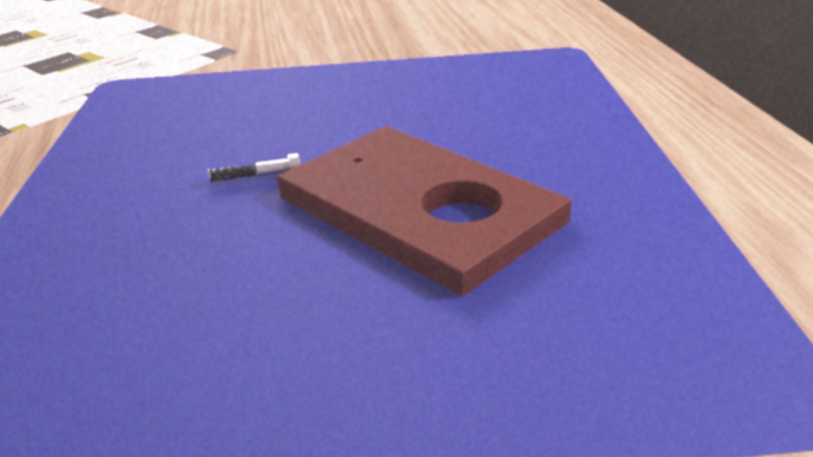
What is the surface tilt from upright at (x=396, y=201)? 90 deg.
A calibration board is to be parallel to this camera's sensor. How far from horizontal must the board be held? 57 deg.
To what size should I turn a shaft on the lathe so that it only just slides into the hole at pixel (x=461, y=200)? 1.2 inches.
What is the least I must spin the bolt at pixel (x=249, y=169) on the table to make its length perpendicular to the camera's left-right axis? 82 deg.
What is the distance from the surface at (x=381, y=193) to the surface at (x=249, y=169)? 2.6 inches.
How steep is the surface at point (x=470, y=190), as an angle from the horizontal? 90 deg.
